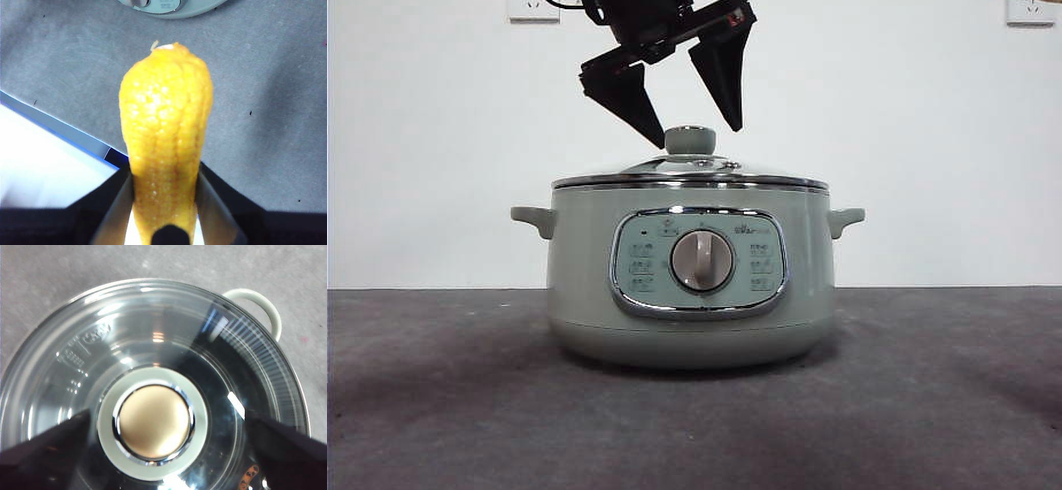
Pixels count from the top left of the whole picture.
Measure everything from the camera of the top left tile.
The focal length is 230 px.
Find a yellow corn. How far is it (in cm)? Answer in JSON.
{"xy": [166, 132], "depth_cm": 9.5}
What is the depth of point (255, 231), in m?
0.064
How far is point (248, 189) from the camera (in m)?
0.306
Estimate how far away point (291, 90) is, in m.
0.309
